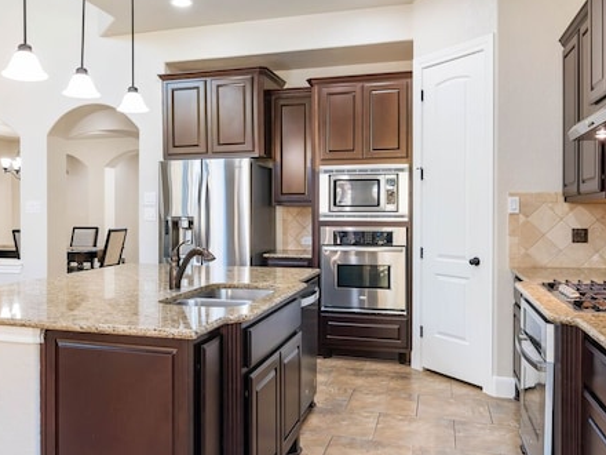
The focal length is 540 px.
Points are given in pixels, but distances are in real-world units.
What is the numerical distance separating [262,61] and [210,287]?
3051mm

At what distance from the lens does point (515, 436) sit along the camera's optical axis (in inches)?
125

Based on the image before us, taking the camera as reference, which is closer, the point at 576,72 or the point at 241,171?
the point at 576,72

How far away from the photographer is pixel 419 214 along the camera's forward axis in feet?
14.6

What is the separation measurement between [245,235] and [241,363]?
2711mm

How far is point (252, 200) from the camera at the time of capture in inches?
186

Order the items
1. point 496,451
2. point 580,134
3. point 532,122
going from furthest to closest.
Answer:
point 532,122, point 496,451, point 580,134

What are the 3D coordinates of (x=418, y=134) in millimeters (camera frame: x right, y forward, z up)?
(923, 4409, 753)

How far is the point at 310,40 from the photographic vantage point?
476 centimetres

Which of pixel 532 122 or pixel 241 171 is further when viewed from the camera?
pixel 241 171

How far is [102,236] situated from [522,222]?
8535 millimetres

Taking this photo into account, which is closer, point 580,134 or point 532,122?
point 580,134

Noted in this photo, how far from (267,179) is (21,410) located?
350cm

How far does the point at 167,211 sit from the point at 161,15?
1739mm

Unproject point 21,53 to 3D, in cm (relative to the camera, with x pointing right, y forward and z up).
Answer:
(-130, 239, 80)

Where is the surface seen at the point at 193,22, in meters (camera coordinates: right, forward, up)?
(-1.01, 4.88, 1.89)

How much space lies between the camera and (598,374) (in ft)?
5.92

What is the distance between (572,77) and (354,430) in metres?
2.51

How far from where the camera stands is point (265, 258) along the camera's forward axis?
489 cm

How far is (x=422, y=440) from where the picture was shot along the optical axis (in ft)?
10.2

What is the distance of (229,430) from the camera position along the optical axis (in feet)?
6.46

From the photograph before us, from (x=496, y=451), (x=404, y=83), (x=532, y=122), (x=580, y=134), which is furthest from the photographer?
(x=404, y=83)

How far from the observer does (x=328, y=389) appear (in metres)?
3.97
